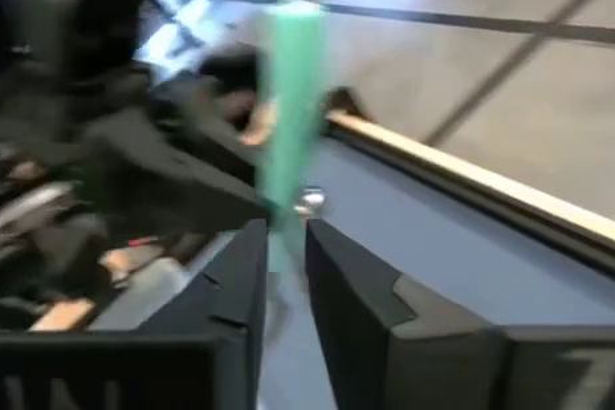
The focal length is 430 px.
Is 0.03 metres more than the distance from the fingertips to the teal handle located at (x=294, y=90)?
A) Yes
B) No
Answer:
B
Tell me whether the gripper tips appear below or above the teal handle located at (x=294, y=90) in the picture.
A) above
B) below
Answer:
B
